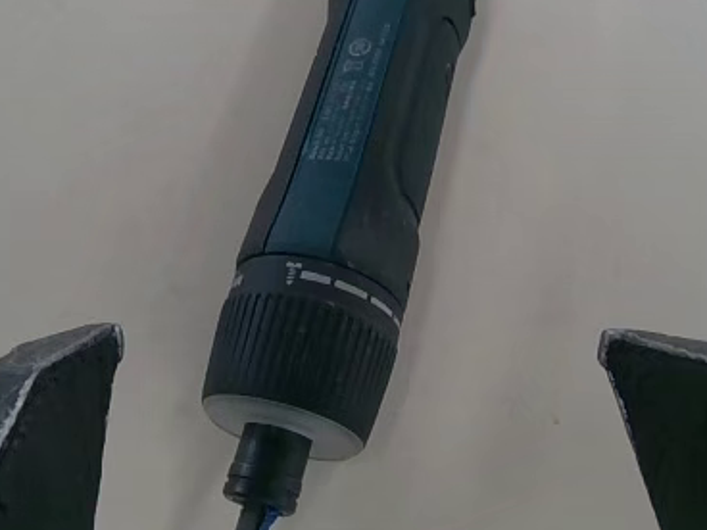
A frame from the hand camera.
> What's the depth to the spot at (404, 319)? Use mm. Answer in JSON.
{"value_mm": 163}
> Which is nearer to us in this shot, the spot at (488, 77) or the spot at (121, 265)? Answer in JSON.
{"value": "spot at (121, 265)"}
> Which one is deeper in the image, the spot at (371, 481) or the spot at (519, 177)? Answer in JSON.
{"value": "spot at (519, 177)"}
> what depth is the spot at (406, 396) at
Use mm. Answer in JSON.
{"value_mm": 155}
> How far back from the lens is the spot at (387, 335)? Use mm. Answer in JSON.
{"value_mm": 140}
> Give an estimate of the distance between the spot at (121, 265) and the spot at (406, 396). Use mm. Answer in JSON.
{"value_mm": 69}
